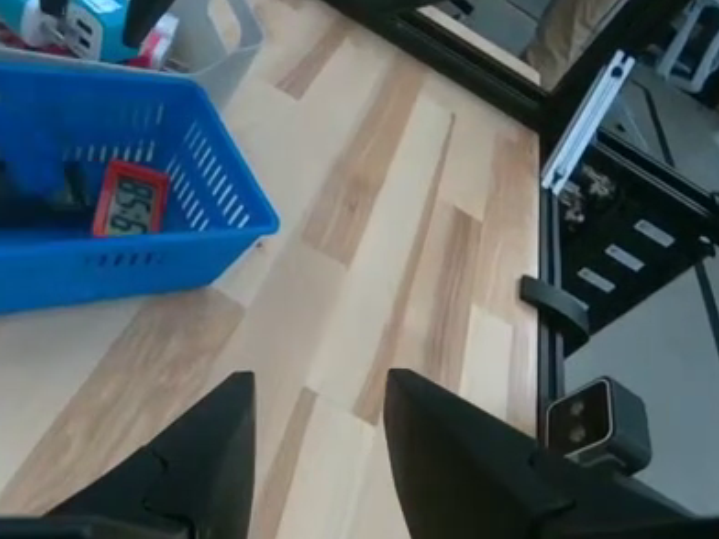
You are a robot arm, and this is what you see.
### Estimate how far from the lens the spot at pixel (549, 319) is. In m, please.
roughly 0.454 meters

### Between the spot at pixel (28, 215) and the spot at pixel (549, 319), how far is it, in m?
roughly 0.355 meters

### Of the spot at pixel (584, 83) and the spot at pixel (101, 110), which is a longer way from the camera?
the spot at pixel (584, 83)

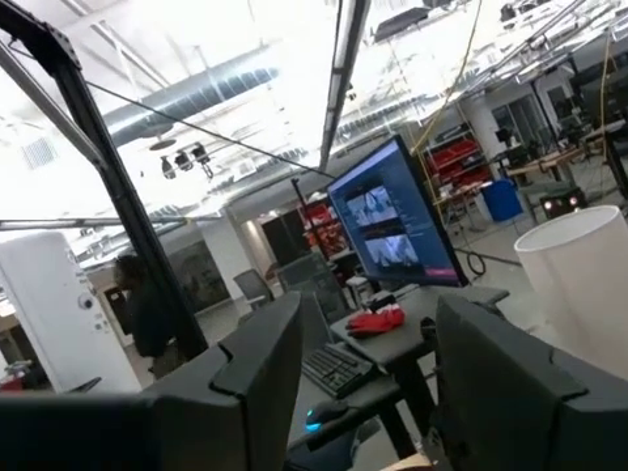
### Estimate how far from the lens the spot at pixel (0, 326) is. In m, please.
roughly 4.819 meters

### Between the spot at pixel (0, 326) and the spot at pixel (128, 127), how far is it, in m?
roughly 2.903 meters

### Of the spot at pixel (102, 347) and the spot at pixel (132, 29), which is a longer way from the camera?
the spot at pixel (102, 347)

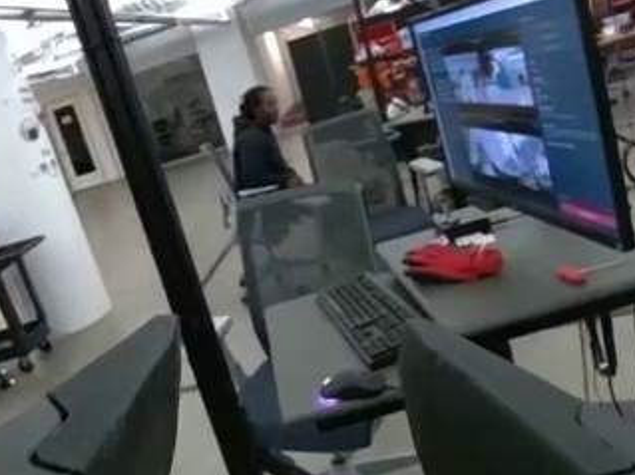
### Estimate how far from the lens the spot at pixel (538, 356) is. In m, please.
roughly 2.863 meters

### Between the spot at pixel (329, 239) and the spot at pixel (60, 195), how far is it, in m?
roughly 3.295 meters

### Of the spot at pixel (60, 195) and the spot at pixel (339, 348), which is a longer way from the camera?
the spot at pixel (60, 195)

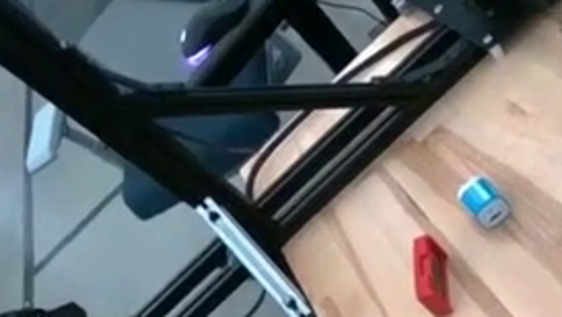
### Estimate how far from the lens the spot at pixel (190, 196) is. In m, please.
roughly 0.678 meters

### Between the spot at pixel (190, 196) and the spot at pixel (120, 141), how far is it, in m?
roughly 0.090 meters

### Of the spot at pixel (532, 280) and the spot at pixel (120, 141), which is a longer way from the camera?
the spot at pixel (120, 141)

